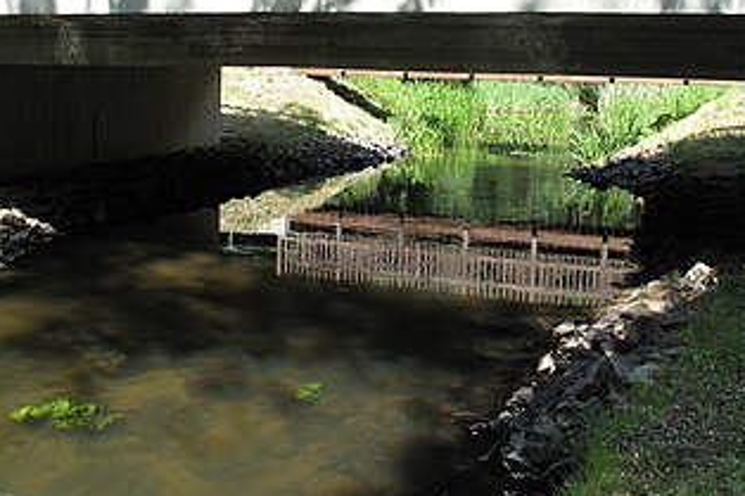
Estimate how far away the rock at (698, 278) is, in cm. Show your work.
Edges: (679, 278), (717, 278)
Physical size ~ 35.5 cm
Size in pixels = 717 - 679 = 38 px
Focal length ~ 1000 px
Depth = focal length * physical size / size in pixels = 1000 * 35.5 / 38 = 934.2 cm
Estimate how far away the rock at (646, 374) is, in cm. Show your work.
Edges: (628, 378), (660, 369)
Physical size ~ 21.3 cm
Size in pixels = sqrt((660 - 628)**2 + (378 - 369)**2) = 33 px
Depth = focal length * physical size / size in pixels = 1000 * 21.3 / 33 = 645.5 cm
